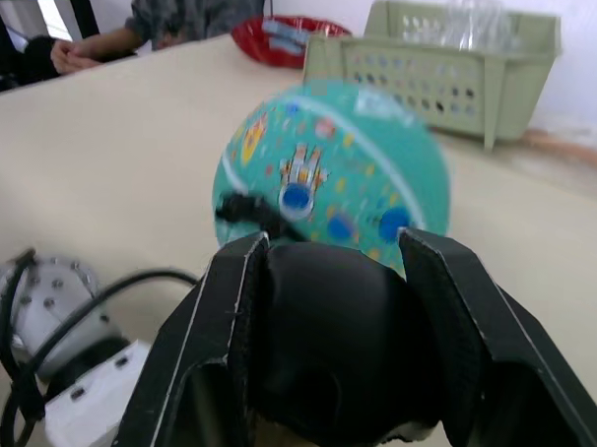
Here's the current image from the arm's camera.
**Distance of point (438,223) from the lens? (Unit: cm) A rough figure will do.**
25

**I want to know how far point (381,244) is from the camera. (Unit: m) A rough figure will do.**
0.22

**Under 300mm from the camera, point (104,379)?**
Yes

